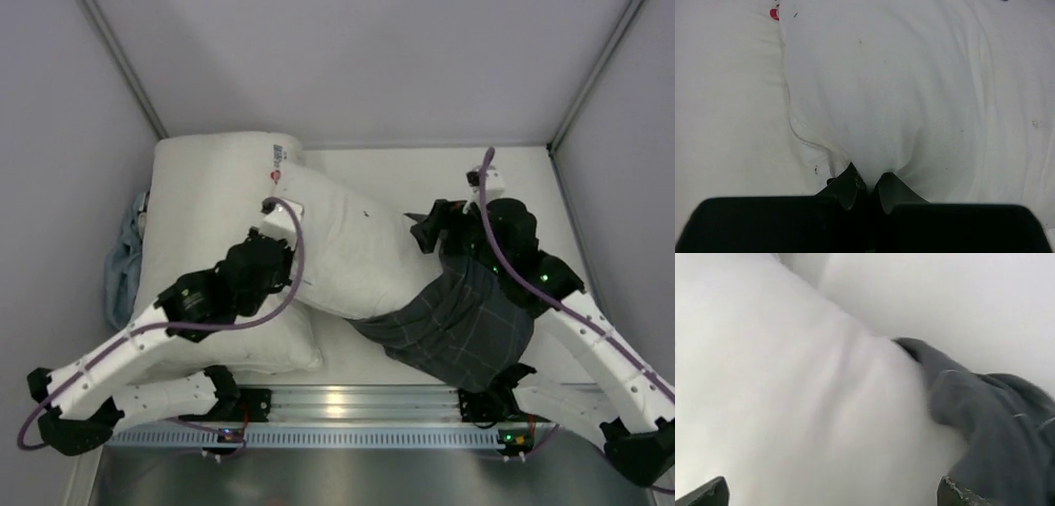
Question: How far forward along the gripper's pointing direction does the pillow located at 720,385 sit relative to the gripper's fingertips? (in cm)
Answer: approximately 7.6 cm

Question: Compute the lateral displacement of the pillow located at 720,385 from the center of the fingertips. (in cm)
Answer: left 6.1 cm

